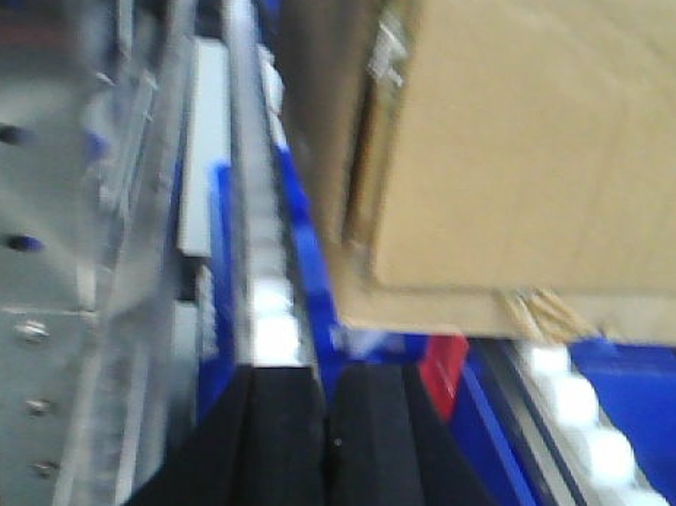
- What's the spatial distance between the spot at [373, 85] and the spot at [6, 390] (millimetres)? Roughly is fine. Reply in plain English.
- Approximately 210mm.
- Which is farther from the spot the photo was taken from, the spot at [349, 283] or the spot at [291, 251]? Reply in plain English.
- I think the spot at [291, 251].
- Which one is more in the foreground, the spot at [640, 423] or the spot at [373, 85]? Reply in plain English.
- I'd say the spot at [373, 85].
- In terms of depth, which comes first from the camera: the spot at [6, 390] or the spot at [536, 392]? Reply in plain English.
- Going with the spot at [6, 390].
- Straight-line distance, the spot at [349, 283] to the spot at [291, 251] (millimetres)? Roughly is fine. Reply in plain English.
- Looks like 99mm.
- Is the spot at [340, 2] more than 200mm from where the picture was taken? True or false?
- True.
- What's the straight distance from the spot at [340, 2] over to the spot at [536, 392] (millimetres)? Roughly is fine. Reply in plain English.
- Around 222mm, point to point.
